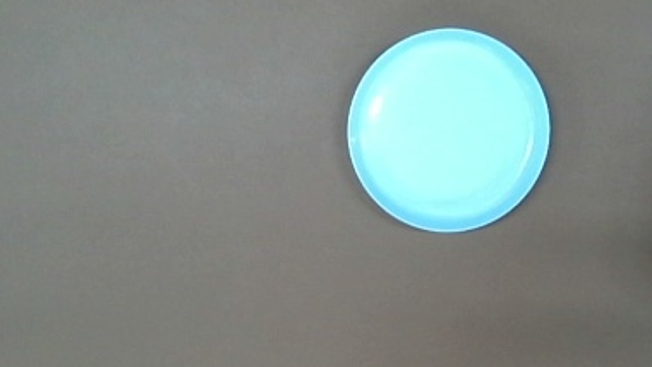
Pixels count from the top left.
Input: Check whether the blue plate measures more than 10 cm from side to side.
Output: yep
